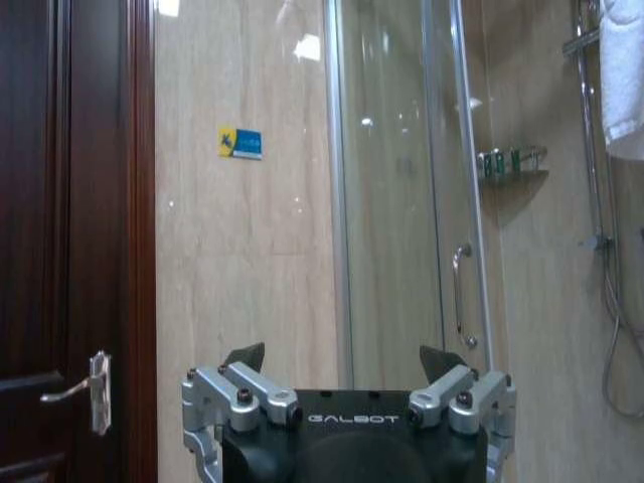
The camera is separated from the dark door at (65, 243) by 0.785m.
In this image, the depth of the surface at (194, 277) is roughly 0.825m.
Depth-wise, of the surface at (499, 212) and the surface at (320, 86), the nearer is the surface at (320, 86).
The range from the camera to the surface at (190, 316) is 0.812m.
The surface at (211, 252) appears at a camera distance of 0.849m.
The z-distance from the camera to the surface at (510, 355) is 1.368m.
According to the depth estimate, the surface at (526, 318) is 1.316m from the camera.
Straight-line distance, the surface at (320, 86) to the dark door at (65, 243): 0.767m.
